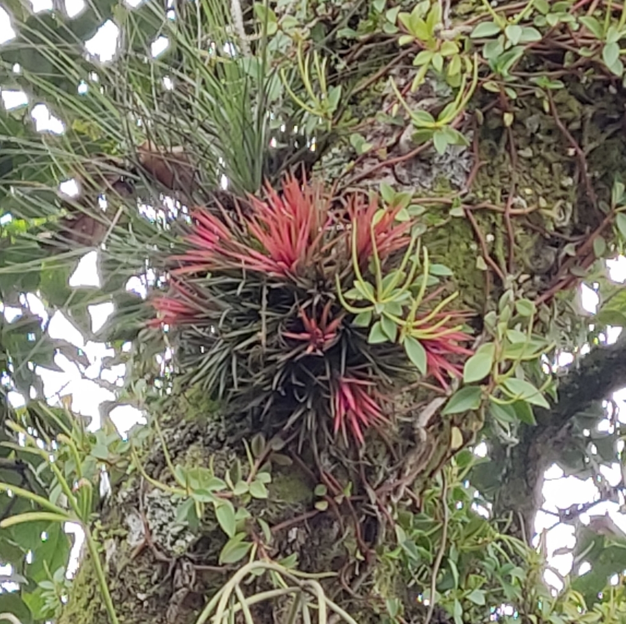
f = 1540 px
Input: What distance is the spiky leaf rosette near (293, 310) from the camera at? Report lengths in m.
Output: about 0.91 m
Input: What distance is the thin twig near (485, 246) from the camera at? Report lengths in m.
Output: about 0.99 m
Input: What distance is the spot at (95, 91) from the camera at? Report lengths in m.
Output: about 1.03 m
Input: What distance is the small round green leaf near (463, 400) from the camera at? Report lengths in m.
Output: about 0.93 m
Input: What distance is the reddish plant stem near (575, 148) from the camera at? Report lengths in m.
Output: about 1.01 m
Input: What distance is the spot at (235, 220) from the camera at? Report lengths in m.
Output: about 0.96 m
